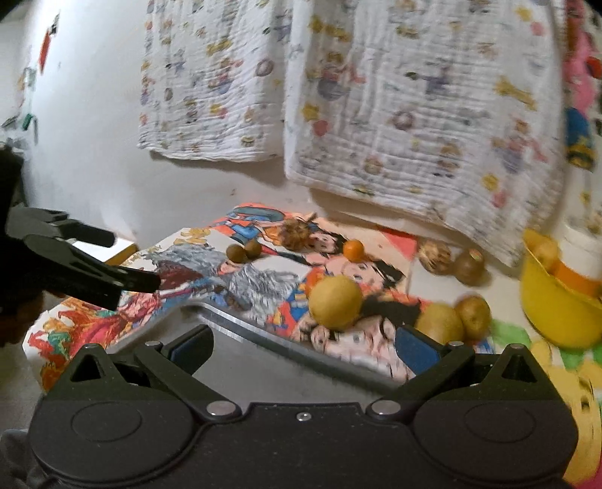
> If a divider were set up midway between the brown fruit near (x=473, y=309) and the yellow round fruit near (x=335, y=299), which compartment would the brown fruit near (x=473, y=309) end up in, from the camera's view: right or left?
right
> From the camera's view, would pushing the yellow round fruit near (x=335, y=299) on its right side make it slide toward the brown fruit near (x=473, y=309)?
no
